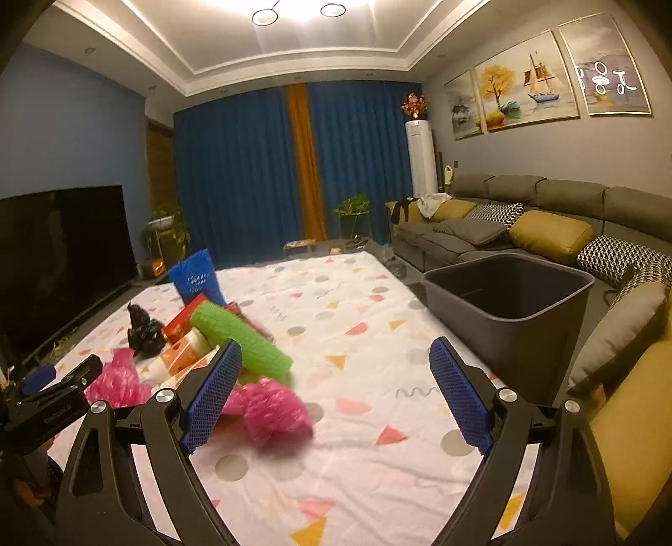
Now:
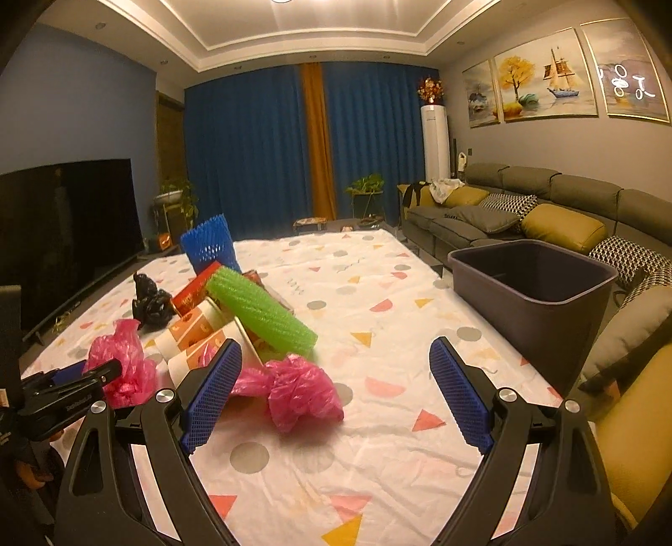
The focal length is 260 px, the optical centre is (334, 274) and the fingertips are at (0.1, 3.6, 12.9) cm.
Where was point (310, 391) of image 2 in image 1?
[279, 410]
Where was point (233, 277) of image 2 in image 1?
[214, 310]
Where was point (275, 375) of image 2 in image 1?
[249, 396]
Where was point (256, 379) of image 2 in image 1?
[235, 399]
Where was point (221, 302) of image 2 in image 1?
[204, 333]
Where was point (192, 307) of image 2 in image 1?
[180, 336]
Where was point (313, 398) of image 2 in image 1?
[282, 416]
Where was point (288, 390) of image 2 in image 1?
[260, 409]
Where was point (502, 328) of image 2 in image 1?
[474, 345]
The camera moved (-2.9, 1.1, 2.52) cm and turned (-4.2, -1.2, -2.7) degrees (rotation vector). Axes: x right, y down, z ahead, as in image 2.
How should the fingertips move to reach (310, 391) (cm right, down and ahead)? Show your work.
Same point in image 1: (279, 410)
Lens distortion: too large to triangulate
Depth ≈ 17.5 cm
Right of the camera ≈ -1.8 cm
Down from the camera ≈ 8.5 cm
From the fingertips = (right, down, depth) − fingertips = (-1.8, 8.5, 17.5) − (0.1, 3.6, 12.9) = (-1.9, 4.9, 4.6) cm
Between the fingers? no
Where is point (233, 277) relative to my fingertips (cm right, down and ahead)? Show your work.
Same point in image 1: (214, 310)
Lens distortion: too large to triangulate
Depth ≈ 23.8 cm
Right of the camera ≈ -9.8 cm
Down from the camera ≈ 0.2 cm
From the fingertips = (right, down, depth) − fingertips = (-9.8, 0.2, 23.8) − (0.1, 3.6, 12.9) = (-9.9, -3.4, 10.9) cm
Between the fingers? no
